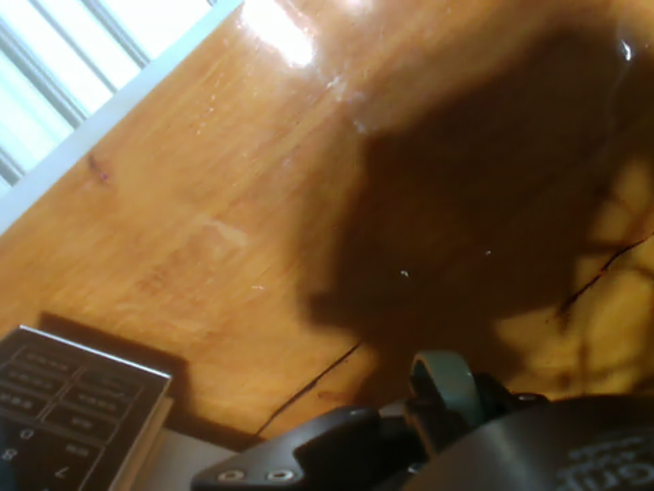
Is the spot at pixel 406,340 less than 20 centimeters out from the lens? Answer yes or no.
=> no
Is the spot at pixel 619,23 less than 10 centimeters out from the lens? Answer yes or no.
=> no
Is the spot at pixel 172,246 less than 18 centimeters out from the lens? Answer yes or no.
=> no
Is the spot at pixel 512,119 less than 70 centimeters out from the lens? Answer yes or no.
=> yes
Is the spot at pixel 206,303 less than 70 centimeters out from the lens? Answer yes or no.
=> yes
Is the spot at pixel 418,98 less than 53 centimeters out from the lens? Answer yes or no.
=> yes
